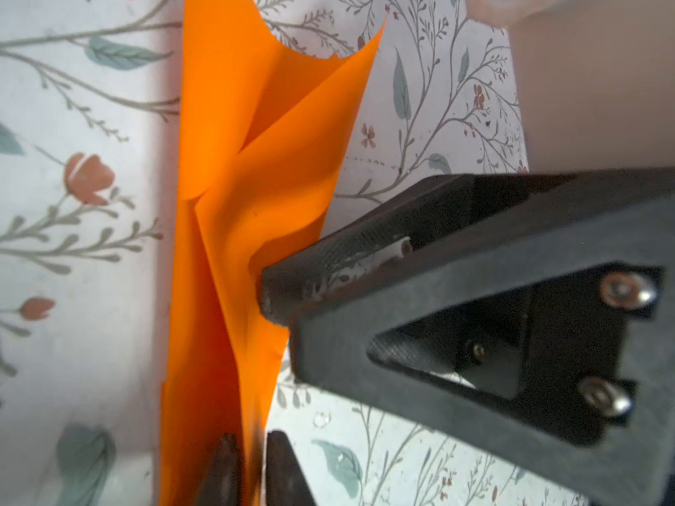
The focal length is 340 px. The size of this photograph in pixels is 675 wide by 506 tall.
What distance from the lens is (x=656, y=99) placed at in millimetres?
103

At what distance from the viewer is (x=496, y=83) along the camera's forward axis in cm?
27.0

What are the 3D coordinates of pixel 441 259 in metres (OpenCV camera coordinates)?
(0.019, 0.001, 0.074)

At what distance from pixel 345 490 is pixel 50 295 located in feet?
0.389

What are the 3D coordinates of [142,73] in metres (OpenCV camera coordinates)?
(-0.052, -0.046, 0.083)

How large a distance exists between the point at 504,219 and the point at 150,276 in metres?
0.084

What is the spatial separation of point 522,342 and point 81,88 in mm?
125

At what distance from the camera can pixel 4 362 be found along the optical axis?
5.6 cm

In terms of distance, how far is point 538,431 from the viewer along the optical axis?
0.082m

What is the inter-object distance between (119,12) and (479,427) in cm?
12.9

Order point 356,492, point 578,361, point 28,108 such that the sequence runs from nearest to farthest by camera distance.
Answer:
point 28,108 < point 578,361 < point 356,492

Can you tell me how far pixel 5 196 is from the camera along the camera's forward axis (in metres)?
0.058

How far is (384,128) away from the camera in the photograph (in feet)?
0.542

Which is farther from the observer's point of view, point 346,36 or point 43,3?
point 346,36

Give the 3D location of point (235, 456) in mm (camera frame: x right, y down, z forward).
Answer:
(-25, 46, 78)

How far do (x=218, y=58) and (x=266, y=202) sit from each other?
41 mm

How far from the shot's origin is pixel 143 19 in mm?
84

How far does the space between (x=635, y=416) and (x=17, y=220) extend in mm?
131

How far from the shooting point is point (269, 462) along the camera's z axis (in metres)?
0.079

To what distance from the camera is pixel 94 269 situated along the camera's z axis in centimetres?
7.0

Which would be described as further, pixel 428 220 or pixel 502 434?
pixel 428 220

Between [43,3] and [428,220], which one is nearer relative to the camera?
[43,3]

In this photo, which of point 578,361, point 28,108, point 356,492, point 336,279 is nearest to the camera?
point 28,108
